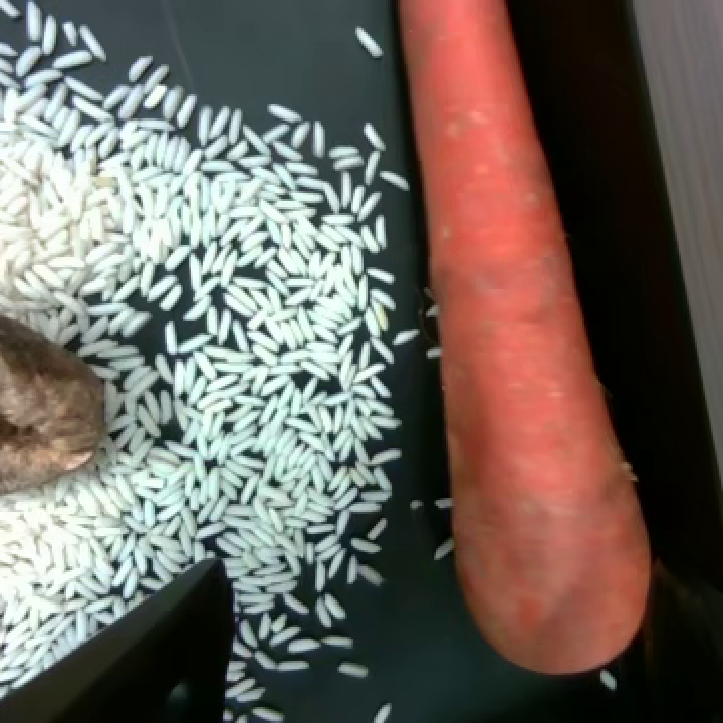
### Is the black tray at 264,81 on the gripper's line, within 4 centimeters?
no

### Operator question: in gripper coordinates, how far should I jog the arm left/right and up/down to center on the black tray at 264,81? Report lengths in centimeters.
left 3.5 centimeters and up 6.6 centimeters

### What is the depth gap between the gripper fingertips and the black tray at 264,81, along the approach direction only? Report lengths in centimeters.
approx. 6.9 centimeters

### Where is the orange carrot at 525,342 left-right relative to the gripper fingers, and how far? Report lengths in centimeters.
right 1.6 centimeters

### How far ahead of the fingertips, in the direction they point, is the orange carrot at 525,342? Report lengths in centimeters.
approx. 4.0 centimeters

